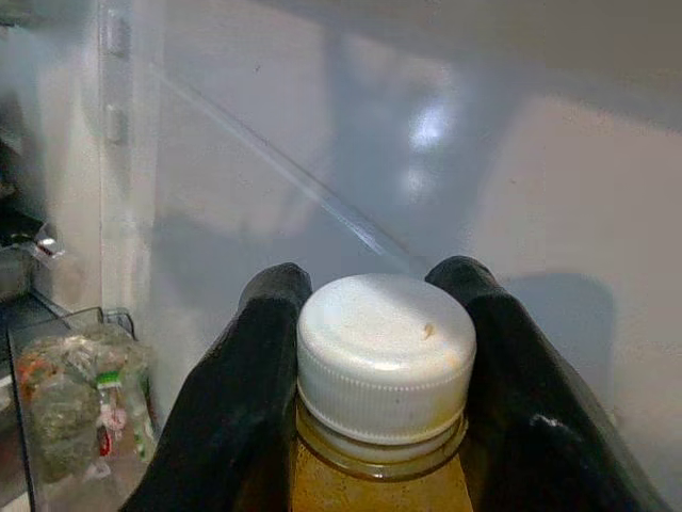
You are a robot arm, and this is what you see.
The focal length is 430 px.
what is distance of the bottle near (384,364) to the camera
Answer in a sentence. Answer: The estimated depth of the bottle near (384,364) from the camera is 6.1 centimeters.
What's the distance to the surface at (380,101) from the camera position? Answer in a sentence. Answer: The z-distance from the camera to the surface at (380,101) is 19.9 centimeters.
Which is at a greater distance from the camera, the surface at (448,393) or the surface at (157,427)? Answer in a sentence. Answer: Depth comparison of the surface at (448,393) and the surface at (157,427): the farther is the surface at (157,427).
